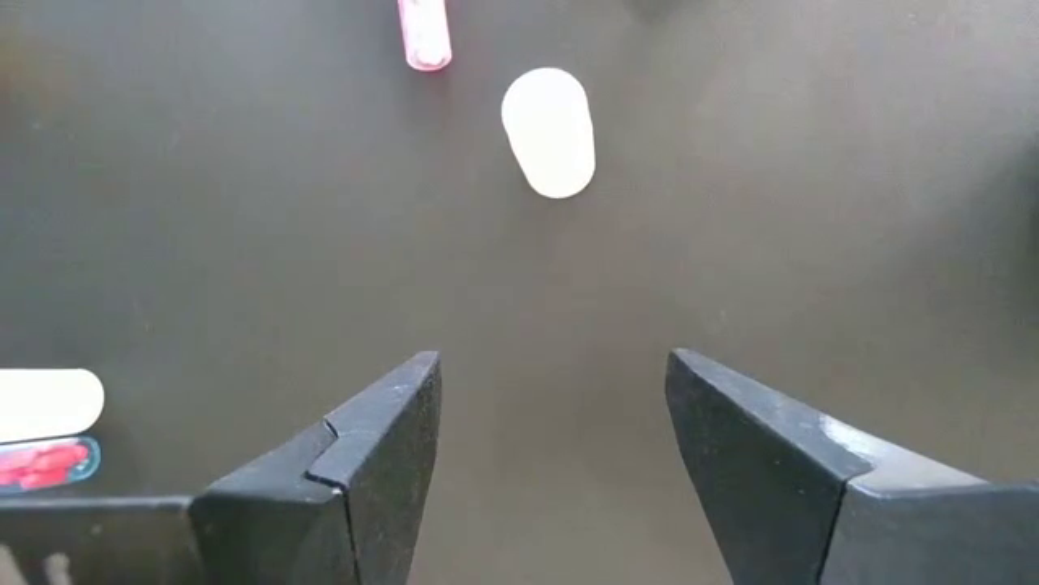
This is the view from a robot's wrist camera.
From the white bottle near (546, 116), how far is the pink bottle near (434, 49), in centimeters? Leave out the unit. Answer: 9.9
Which of these is closer to the viewer: the white bottle near (546, 116) or the pink bottle near (434, 49)? Answer: white bottle
